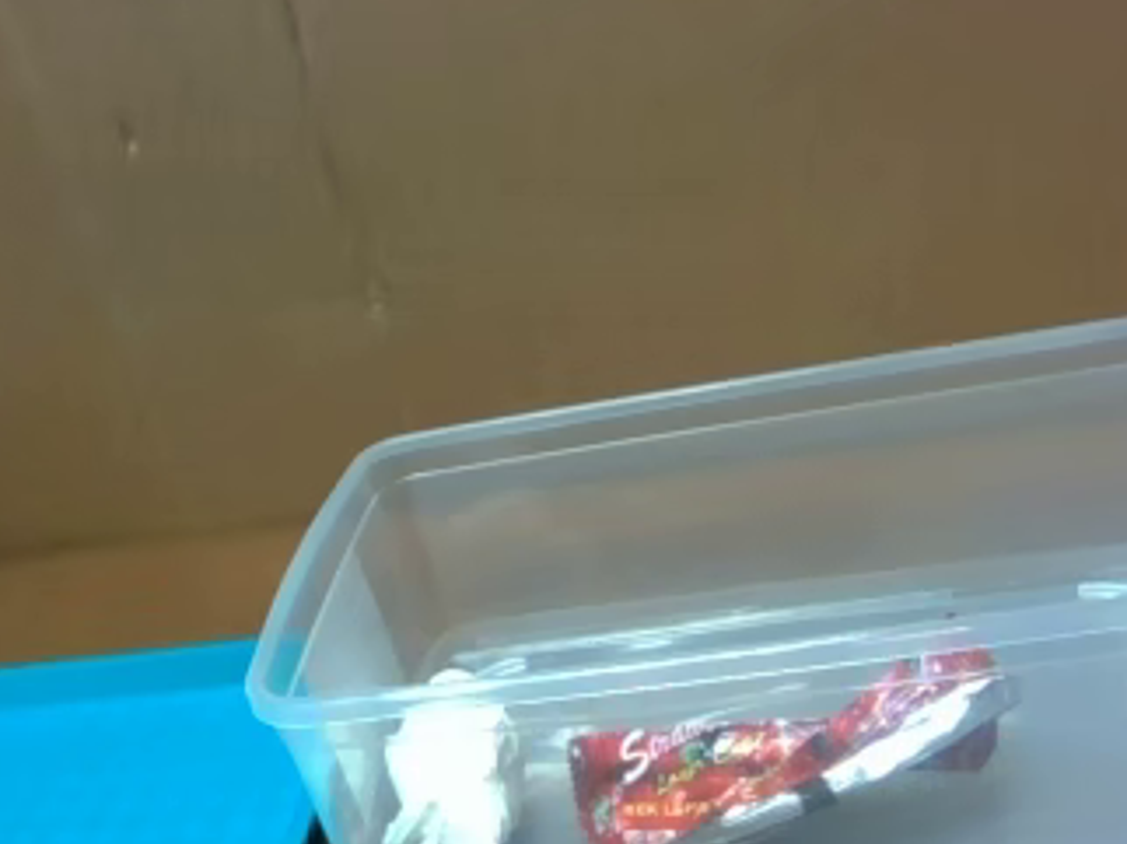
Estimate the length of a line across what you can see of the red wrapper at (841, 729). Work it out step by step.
True size ≈ 11.1 cm
Opposite edges: (581, 823), (995, 674)
Size in pixels = √((995 - 581)² + (823 - 674)²) = 440 px
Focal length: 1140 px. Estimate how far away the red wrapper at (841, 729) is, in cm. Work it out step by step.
Distance from the camera = focal length · true size / size in pixels = 1140 · 11.1 / 440 = 28.8 cm
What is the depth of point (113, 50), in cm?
55.9
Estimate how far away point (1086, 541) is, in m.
0.43
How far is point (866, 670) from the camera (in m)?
0.27
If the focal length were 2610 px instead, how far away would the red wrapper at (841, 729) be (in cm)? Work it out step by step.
Distance from the camera = focal length · true size / size in pixels = 2610 · 11.1 / 440 = 65.8 cm
